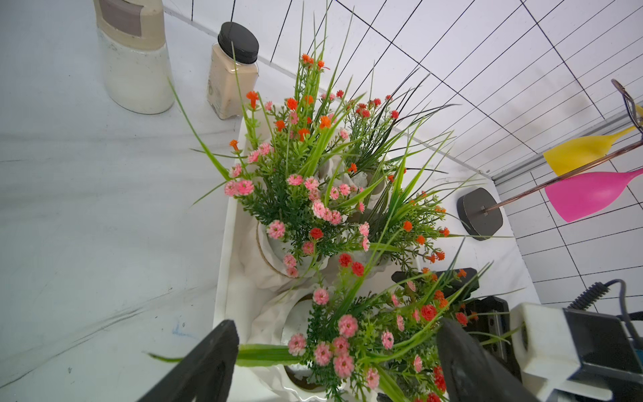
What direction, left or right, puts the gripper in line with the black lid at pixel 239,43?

Left.

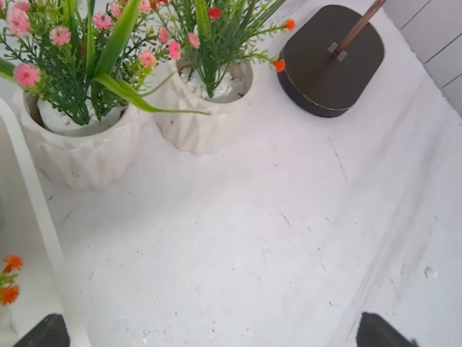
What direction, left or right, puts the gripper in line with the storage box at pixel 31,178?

Left.

